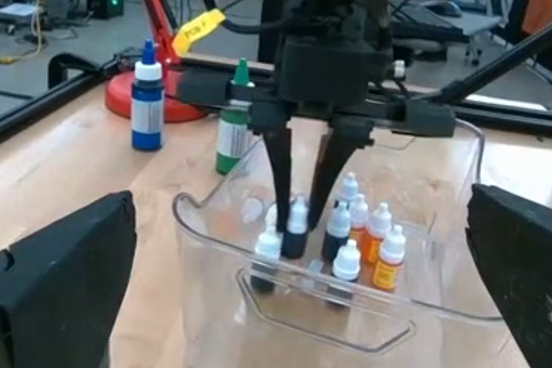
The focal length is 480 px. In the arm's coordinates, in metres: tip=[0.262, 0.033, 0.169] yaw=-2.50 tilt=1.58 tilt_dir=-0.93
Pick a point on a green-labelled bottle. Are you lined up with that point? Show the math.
Green-labelled bottle: pixel (235, 138)
Going straight down, the gripper lands: below the picture
Error right in the picture ≈ -0.016 m
Error up in the picture ≈ 0.334 m
Picture right, in the arm's axes = (cos(yaw), sin(yaw)) = (cos(-2.50), sin(-2.50)) = (-0.801, -0.598)
Picture up, in the arm's axes = (-sin(yaw), cos(yaw)) = (0.598, -0.801)
Move = error right × picture right + error up × picture up = -0.016 × (-0.801, -0.598) + 0.334 × (0.598, -0.801) = (0.213, -0.258) m
Goal = tip + move = (0.262, 0.033) + (0.213, -0.258) = (0.475, -0.225) m
Length of the move = √(0.213² + (-0.258)²) = 0.335 m
Lined up (within 0.02 m)? 0.335 ≥ 0.02, so no
